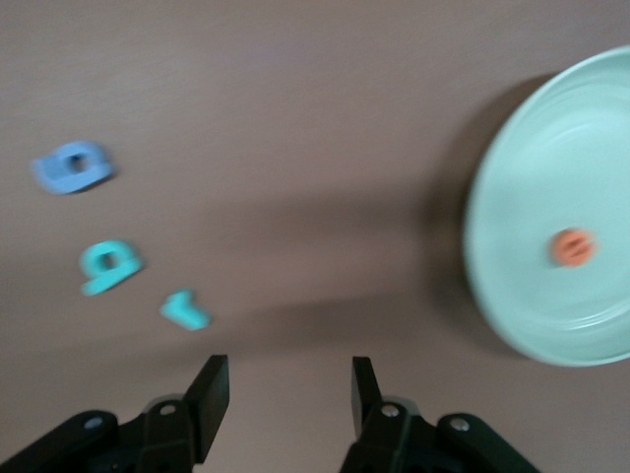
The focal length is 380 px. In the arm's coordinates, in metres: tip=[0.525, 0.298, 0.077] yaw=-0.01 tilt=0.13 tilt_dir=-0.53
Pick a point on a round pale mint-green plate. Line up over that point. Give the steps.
Round pale mint-green plate: at (554, 174)
Spot straight below the gripper: (284, 307)
Offset right in the image ~ 0.174 m
Offset up in the image ~ 0.083 m
Image right, in the arm's axes = (cos(yaw), sin(yaw)) = (cos(-0.01), sin(-0.01)) = (1.000, -0.010)
Image up, in the arm's axes = (-sin(yaw), cos(yaw)) = (0.010, 1.000)
Move = offset right * image right + offset up * image up = 0.174 * (1.000, -0.010) + 0.083 * (0.010, 1.000) = (0.175, 0.081) m
New position = tip + move = (0.525, 0.298) + (0.175, 0.081) = (0.700, 0.379) m
Length of the move = sqrt(0.175**2 + 0.081**2) = 0.193 m
Lined up to begin with (within 0.02 m)? 0.193 >= 0.02, so no
